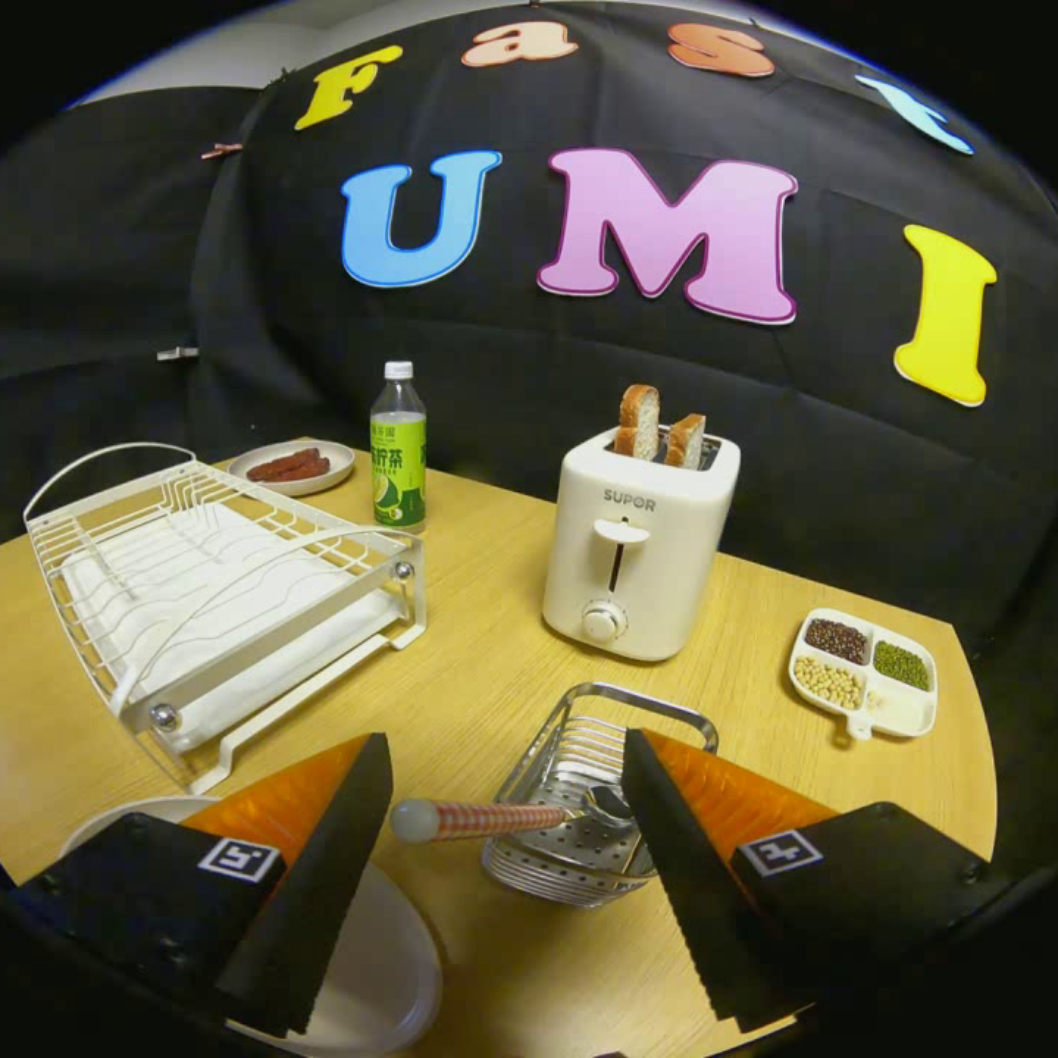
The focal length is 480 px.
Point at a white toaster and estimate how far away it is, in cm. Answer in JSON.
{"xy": [641, 512], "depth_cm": 30.9}
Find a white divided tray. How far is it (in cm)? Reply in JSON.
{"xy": [895, 710], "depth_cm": 28.0}
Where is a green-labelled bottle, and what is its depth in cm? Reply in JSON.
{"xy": [400, 450], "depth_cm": 47.5}
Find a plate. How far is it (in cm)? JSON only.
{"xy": [334, 450], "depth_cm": 72.7}
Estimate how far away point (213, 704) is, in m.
0.264
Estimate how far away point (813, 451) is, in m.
0.555
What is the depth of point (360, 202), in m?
0.599
